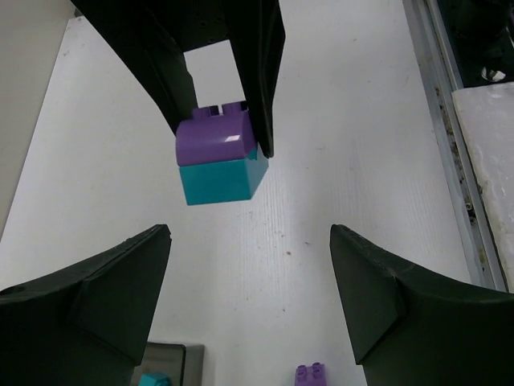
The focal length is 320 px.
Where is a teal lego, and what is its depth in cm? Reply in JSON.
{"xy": [226, 181], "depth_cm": 14.1}
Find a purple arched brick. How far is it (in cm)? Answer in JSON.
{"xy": [211, 137], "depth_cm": 13.9}
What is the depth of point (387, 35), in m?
0.503
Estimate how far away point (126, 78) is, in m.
0.600
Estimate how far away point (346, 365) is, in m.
0.350
